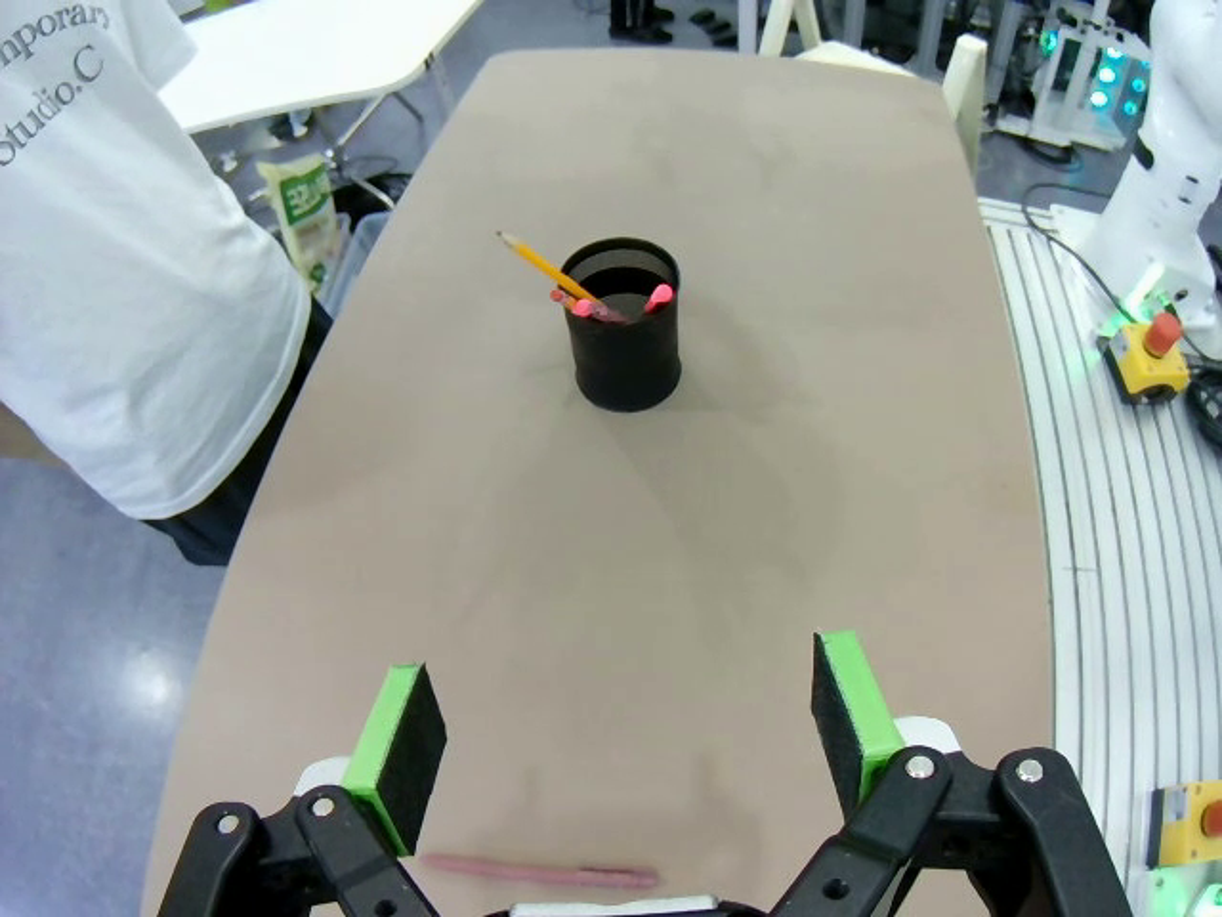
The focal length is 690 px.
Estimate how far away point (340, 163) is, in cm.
202.6
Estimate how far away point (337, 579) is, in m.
0.472
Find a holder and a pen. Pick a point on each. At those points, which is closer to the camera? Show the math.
Holder: at (625, 348), depth: about 45.5 cm
Pen: at (539, 874), depth: about 36.3 cm
Compare the depths: 36.3 < 45.5
Answer: pen
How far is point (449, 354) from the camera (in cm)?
56.3
